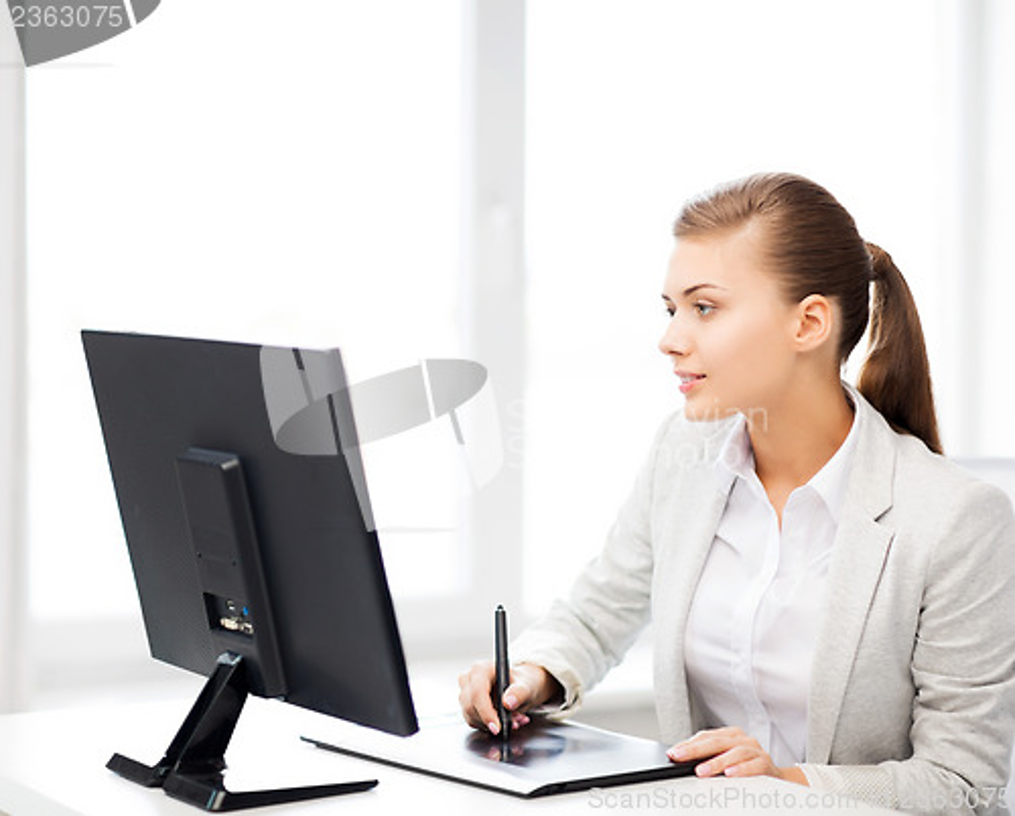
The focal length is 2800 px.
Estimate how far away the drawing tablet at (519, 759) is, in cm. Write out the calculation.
Edges: (304, 742), (661, 744)
Real span ≈ 34.3 cm
Span in pixels = √((661 - 304)² + (744 - 742)²) = 357 px
Distance from the camera = focal length × real span / span in pixels = 2800 × 34.3 / 357 = 269.0 cm
